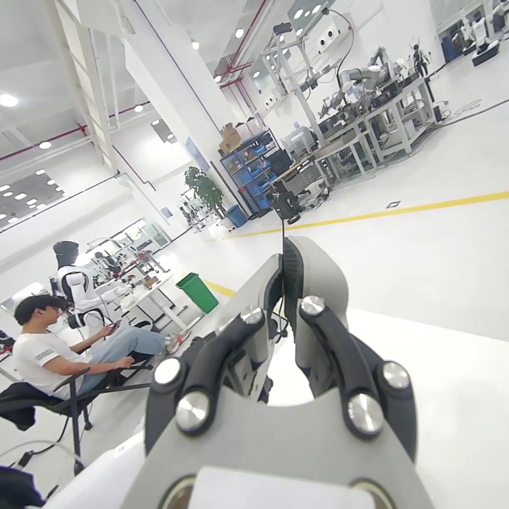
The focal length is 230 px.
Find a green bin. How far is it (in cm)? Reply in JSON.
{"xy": [190, 284], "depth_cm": 252.6}
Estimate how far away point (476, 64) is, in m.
4.585
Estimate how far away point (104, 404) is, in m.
2.226
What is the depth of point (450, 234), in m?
1.617
